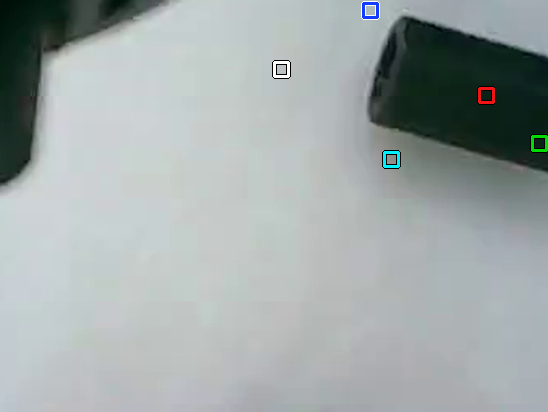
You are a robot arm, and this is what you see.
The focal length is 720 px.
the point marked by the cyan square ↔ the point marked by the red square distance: 4.6 cm
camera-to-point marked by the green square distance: 23.2 cm
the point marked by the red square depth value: 22.6 cm
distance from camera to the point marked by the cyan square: 26.3 cm
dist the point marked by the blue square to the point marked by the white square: 3.7 cm
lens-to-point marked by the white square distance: 25.6 cm
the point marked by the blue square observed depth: 25.8 cm
